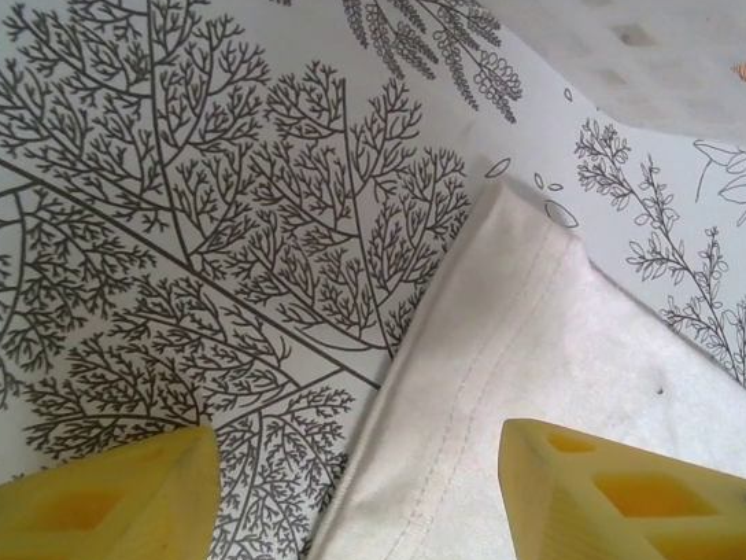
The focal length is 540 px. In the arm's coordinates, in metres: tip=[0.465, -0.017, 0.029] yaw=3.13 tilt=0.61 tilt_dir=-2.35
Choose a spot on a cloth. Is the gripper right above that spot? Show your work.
Cloth: at (523, 331)
Spot straight below the gripper: (333, 425)
Error right in the picture ≈ 0.046 m
Error up in the picture ≈ 0.014 m
Picture right, in the arm's axes = (cos(yaw), sin(yaw)) = (cos(3.13), sin(3.13)) = (-1.000, 0.012)
Picture up, in the arm's axes = (-sin(yaw), cos(yaw)) = (-0.012, -1.000)
Move = error right × picture right + error up × picture up = 0.046 × (-1.000, 0.012) + 0.014 × (-0.012, -1.000) = (-0.046, -0.013) m
New position = tip + move = (0.465, -0.017) + (-0.046, -0.013) = (0.419, -0.030) m
Length of the move = √((-0.046)² + (-0.013)²) = 0.048 m
Lined up (within 0.02 m)? 0.048 ≥ 0.02, so no
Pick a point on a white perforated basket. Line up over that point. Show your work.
White perforated basket: at (643, 8)
Spot straight below the gripper: (333, 425)
Error right in the picture ≈ 0.035 m
Error up in the picture ≈ 0.070 m
Picture right, in the arm's axes = (cos(yaw), sin(yaw)) = (cos(3.13), sin(3.13)) = (-1.000, 0.012)
Picture up, in the arm's axes = (-sin(yaw), cos(yaw)) = (-0.012, -1.000)
Move = error right × picture right + error up × picture up = 0.035 × (-1.000, 0.012) + 0.070 × (-0.012, -1.000) = (-0.036, -0.070) m
New position = tip + move = (0.465, -0.017) + (-0.036, -0.070) = (0.429, -0.087) m
Length of the move = √((-0.036)² + (-0.070)²) = 0.079 m
Lined up already (within 0.02 m)? 0.079 ≥ 0.02, so no
